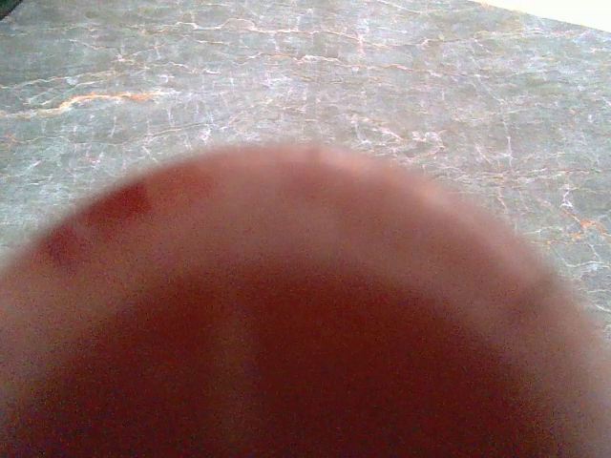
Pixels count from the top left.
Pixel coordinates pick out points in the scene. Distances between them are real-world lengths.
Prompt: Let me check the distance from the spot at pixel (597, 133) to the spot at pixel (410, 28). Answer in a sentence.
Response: In the real scene, the spot at pixel (597, 133) and the spot at pixel (410, 28) are separated by 20.6 cm, point to point.

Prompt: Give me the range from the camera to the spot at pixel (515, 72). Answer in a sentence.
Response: Relative to the camera, the spot at pixel (515, 72) sits at a depth of 36.9 cm.

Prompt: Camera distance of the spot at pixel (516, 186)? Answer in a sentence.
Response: In this image, the depth of the spot at pixel (516, 186) is roughly 30.7 cm.

